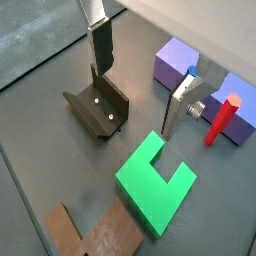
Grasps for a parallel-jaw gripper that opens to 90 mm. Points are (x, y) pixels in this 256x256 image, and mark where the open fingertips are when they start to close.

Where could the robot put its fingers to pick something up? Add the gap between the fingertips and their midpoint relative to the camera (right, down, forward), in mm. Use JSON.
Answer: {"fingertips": [[135, 140], [164, 168]], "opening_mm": 71, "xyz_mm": [47, 39, 309]}

